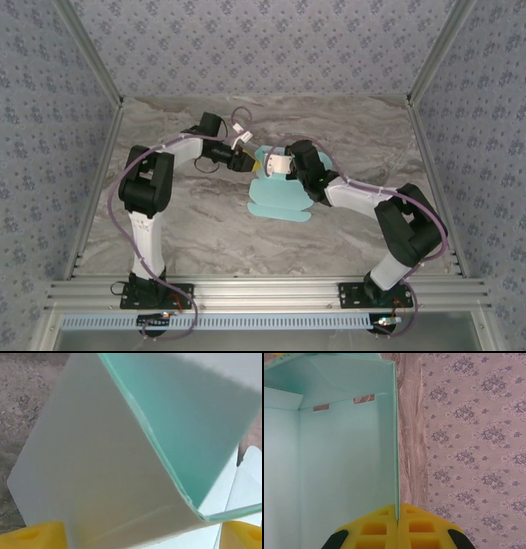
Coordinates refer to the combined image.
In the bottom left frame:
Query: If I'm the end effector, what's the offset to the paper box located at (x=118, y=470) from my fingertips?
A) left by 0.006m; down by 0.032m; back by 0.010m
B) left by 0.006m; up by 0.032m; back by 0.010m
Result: B
